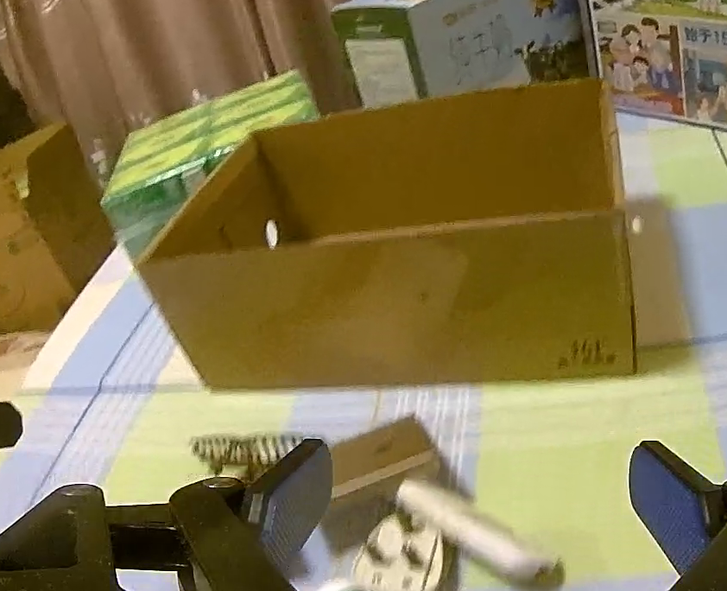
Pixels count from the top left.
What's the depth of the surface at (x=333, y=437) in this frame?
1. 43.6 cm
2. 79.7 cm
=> 1.
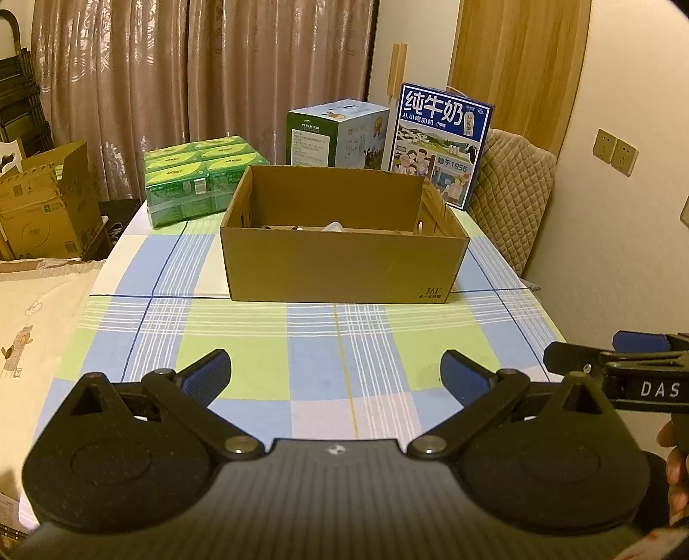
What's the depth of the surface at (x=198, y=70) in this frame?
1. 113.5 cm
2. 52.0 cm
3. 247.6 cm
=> 1.
